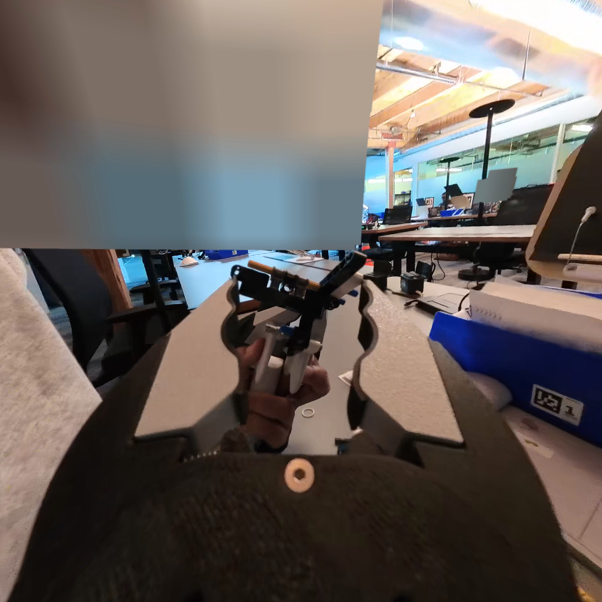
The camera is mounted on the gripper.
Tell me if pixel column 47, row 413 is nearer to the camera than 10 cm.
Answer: Nope.
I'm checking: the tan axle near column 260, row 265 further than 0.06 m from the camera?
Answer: Yep.
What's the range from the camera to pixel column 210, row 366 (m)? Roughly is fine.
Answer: Approximately 0.08 m.
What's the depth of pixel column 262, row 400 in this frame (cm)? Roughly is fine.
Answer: Approximately 21 cm.
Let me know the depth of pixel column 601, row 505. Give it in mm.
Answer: Approximately 203 mm.
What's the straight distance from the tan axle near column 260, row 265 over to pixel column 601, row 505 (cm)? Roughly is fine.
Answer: Approximately 33 cm.
